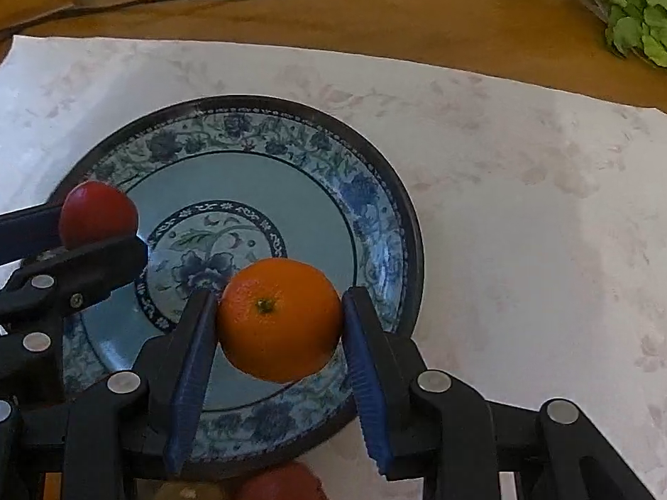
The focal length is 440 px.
Operator: I'm trying to figure out if the orange near [279, 311] or the red apple near [97, 212] is closer to the camera. Which? Answer in JSON.
Robot: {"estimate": "orange"}
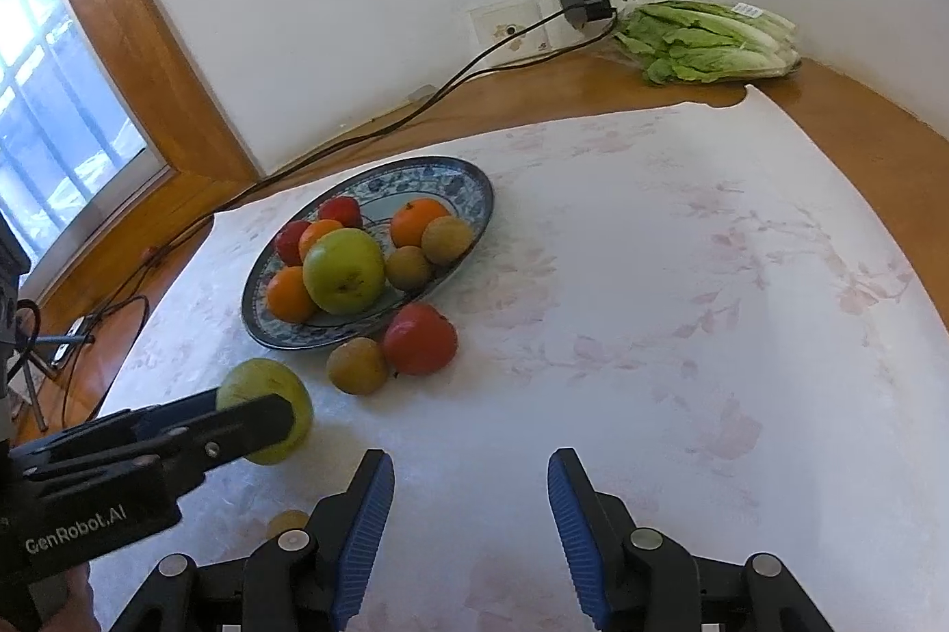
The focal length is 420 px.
Operator: I'm trying to figure out if the blue-patterned plate or the brown fruit near [409, 269] is closer to the camera. Which? Answer in JSON.
Robot: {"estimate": "brown fruit"}
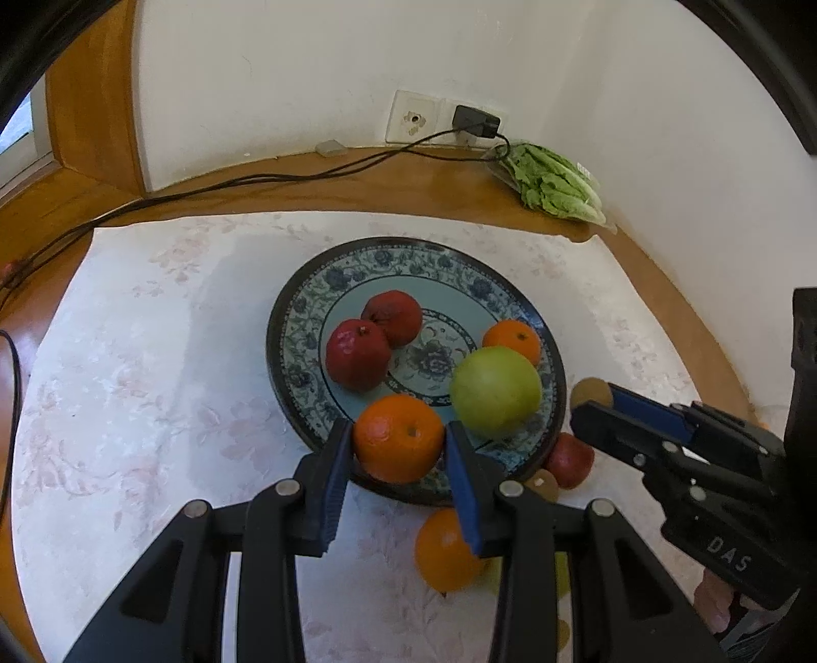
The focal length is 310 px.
Operator: I'm trying to figure out if the blue patterned plate or the orange near [398, 433] is closer to the camera. Which? Answer in JSON.
Robot: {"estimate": "orange"}
